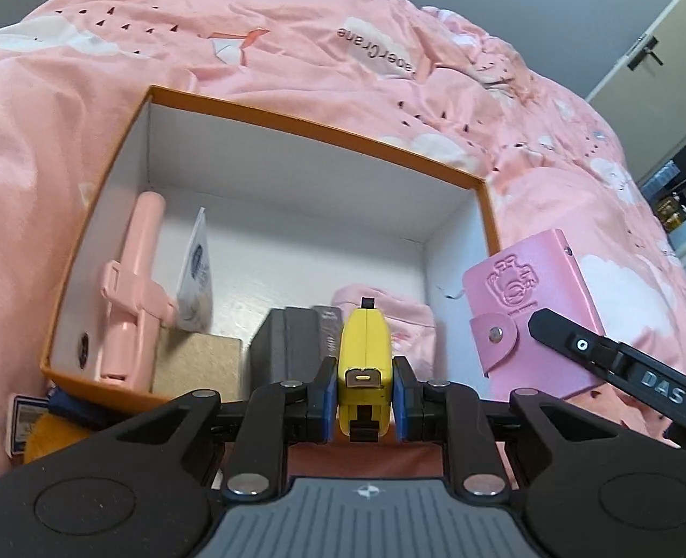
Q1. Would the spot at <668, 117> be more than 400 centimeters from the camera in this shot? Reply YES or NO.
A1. NO

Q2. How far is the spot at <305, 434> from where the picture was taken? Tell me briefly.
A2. Somewhere near 10 centimeters.

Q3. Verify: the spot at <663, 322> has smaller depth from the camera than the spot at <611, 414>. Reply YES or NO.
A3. NO

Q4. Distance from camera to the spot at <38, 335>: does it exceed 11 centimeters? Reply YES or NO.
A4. YES

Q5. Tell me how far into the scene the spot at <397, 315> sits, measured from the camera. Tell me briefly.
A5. Around 34 centimeters.

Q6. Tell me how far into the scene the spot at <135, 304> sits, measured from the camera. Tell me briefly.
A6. It's roughly 26 centimeters from the lens.

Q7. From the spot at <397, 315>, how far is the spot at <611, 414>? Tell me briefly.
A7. roughly 22 centimeters

